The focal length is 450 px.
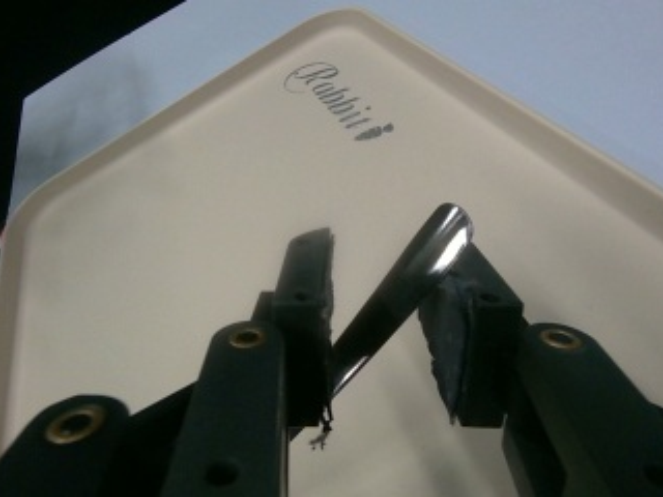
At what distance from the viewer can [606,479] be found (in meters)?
0.05

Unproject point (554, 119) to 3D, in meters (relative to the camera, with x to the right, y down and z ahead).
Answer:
(0.095, -0.055, 0.191)

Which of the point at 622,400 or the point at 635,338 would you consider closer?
the point at 622,400

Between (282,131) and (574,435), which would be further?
(282,131)

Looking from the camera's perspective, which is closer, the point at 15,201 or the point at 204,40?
the point at 15,201

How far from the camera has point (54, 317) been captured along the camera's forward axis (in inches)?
9.06

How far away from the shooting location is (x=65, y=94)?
0.42 m

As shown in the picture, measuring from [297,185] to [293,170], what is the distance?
12 millimetres

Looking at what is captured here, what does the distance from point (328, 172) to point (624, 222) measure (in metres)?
0.12

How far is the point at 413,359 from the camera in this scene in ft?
0.49

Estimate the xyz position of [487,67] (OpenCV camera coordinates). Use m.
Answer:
(0.079, -0.092, 0.226)

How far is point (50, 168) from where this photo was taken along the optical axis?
339 mm

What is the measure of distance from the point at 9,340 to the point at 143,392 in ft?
0.32

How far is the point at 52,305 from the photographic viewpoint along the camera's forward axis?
237 mm

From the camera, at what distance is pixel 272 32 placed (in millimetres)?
340

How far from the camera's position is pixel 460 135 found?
0.20 metres

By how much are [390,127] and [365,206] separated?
0.165ft

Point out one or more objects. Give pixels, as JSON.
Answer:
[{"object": "spoon handle", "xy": [413, 274]}]
